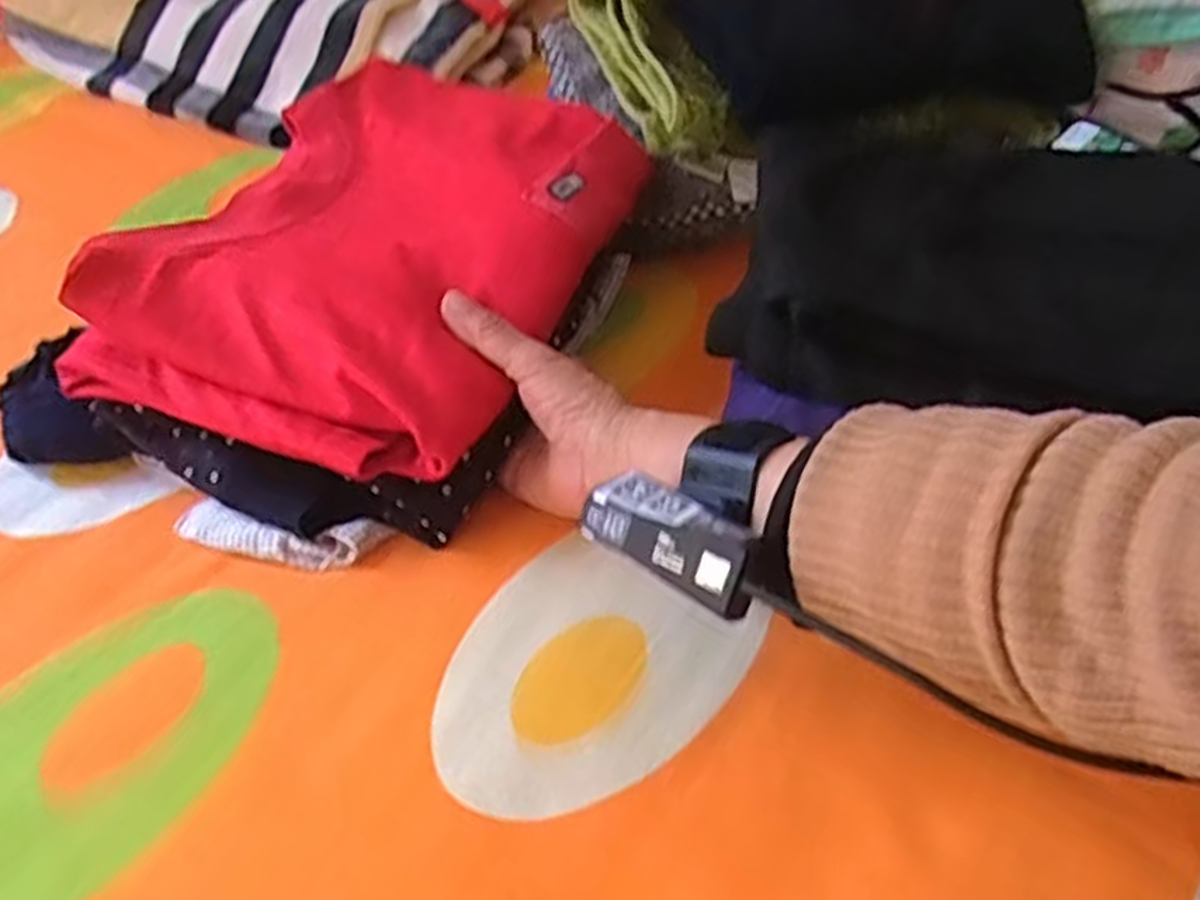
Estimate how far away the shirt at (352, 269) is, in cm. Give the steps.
Endpoints: (64, 272), (587, 269)
Physical size ≈ 28.4 cm
Size in the image = √((587 − 64)² + (272 − 269)²) = 523 px
Focal length ≈ 990 px
Depth = focal length × physical size / size in the image = 990 × 28.4 / 523 = 53.8 cm
